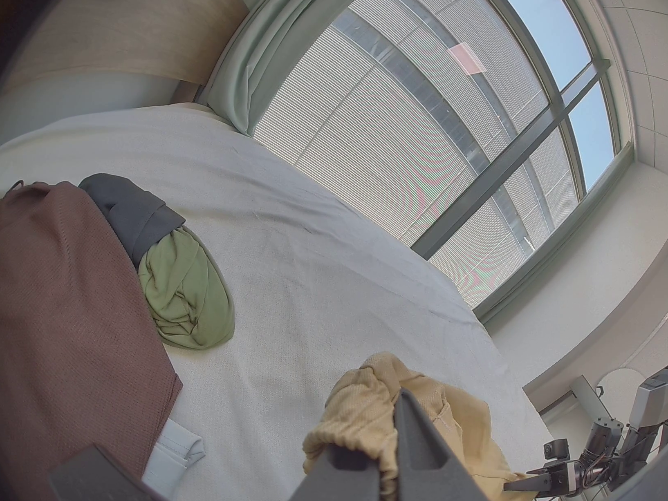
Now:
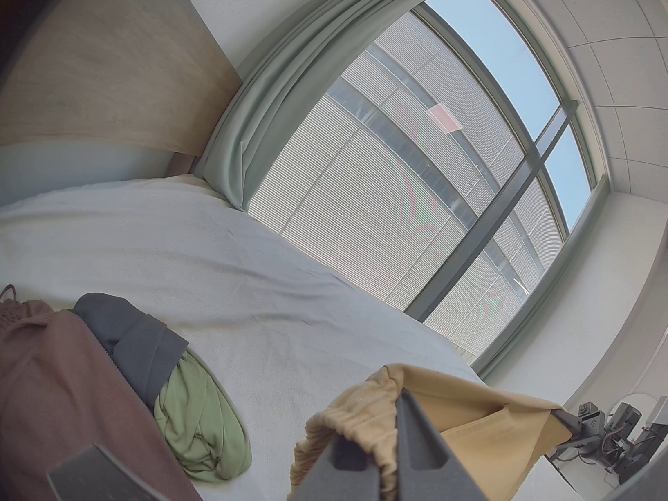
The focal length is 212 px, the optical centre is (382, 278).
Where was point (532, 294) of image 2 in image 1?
[538, 250]
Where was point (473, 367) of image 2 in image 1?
[474, 311]
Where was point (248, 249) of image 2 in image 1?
[252, 165]
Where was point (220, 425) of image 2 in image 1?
[204, 287]
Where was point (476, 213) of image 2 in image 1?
[490, 160]
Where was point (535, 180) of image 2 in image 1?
[557, 131]
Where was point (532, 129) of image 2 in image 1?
[559, 79]
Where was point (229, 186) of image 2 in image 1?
[234, 110]
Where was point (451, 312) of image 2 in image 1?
[455, 255]
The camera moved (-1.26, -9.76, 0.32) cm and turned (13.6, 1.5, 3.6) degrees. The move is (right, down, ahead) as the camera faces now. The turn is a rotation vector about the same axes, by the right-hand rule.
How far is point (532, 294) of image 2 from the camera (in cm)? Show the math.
In image 1: (538, 250)
Lens distortion: too large to triangulate
Estimated depth ≈ 175.2 cm
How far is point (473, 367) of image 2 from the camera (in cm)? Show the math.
In image 1: (474, 311)
Lens distortion: too large to triangulate
Estimated depth ≈ 184.1 cm
